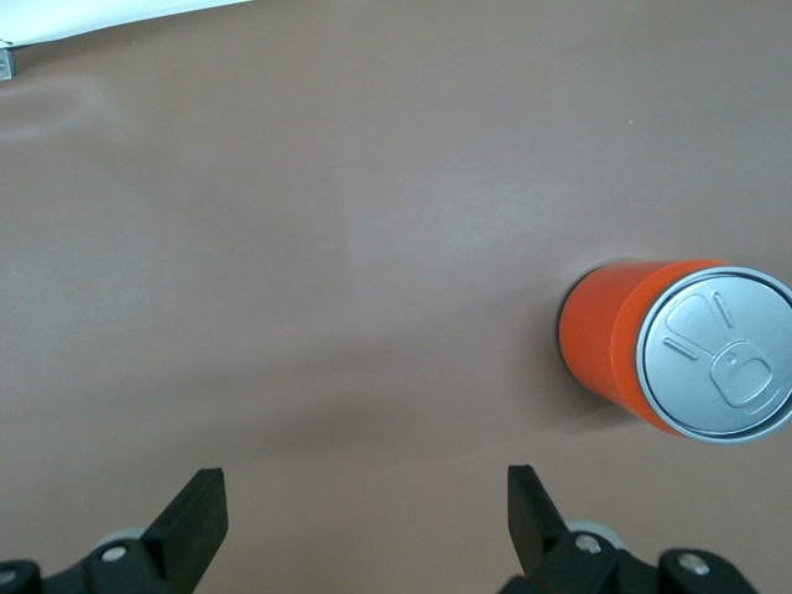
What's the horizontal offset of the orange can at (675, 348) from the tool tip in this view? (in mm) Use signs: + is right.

268

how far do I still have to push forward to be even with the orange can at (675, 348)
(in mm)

272

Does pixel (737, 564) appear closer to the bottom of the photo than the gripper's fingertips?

yes

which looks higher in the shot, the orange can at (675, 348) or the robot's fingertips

the orange can at (675, 348)

